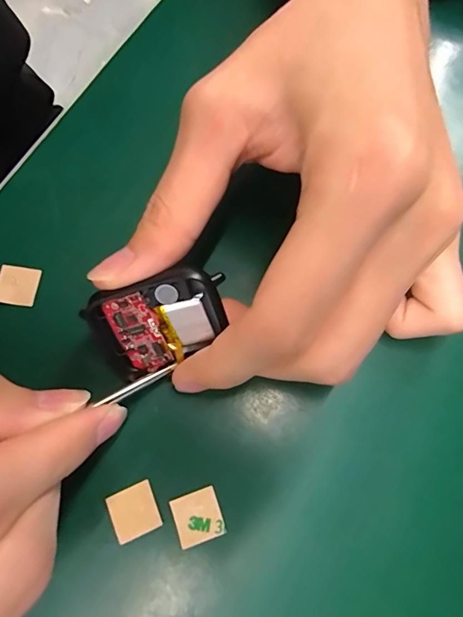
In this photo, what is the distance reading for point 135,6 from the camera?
1305 millimetres

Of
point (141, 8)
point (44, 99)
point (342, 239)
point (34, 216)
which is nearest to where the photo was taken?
point (342, 239)

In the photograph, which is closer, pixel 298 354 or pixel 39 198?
pixel 298 354

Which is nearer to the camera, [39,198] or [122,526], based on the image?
[122,526]

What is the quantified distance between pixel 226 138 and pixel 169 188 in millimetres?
23

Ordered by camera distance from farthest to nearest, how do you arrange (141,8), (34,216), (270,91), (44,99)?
(141,8)
(44,99)
(34,216)
(270,91)

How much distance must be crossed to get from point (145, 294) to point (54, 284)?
5.4 centimetres

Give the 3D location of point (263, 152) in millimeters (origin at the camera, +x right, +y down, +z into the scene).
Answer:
(10, -48, 122)

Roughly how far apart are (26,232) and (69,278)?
0.028 m

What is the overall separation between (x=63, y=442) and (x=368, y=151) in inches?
4.27

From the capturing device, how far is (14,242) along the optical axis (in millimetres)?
163

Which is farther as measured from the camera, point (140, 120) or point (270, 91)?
point (140, 120)

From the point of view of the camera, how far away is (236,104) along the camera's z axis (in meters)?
0.117

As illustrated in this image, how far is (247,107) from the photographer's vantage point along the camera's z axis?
0.117 metres

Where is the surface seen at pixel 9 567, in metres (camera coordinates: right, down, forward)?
(-0.050, 0.058, 0.090)

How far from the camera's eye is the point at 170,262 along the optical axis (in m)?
0.124

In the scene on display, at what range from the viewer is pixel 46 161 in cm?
17.4

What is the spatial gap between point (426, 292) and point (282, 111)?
7.7 cm

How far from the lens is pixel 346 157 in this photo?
0.094 meters

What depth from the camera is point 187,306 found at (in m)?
0.131

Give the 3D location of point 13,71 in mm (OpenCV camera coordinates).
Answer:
(-172, -187, 315)

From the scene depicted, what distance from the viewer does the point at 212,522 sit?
0.437 ft
